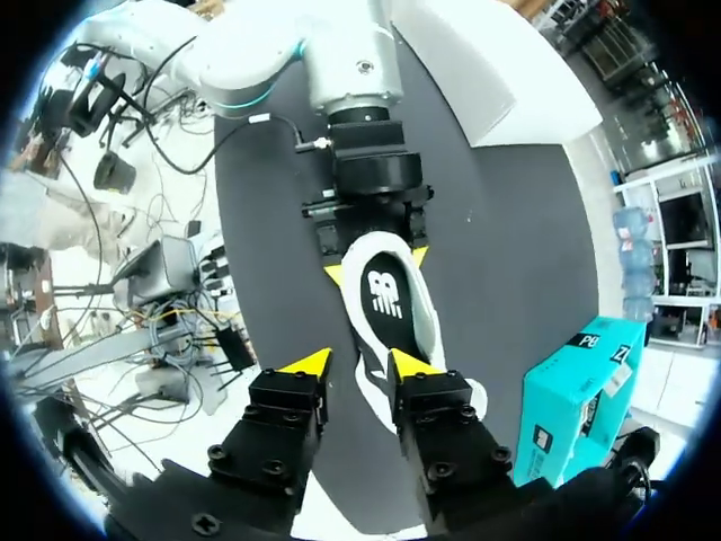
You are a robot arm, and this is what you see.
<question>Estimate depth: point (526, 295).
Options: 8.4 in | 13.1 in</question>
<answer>13.1 in</answer>
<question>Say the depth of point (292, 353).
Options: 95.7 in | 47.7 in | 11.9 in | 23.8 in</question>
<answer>11.9 in</answer>
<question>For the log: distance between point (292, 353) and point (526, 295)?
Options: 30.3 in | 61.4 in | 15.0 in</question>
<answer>15.0 in</answer>
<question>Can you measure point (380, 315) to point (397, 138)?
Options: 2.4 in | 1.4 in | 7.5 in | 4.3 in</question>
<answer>7.5 in</answer>
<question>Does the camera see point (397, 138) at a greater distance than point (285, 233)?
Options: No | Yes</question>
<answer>No</answer>
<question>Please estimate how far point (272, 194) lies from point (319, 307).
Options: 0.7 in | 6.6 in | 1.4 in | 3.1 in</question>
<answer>6.6 in</answer>
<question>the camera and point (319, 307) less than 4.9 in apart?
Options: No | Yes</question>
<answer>No</answer>
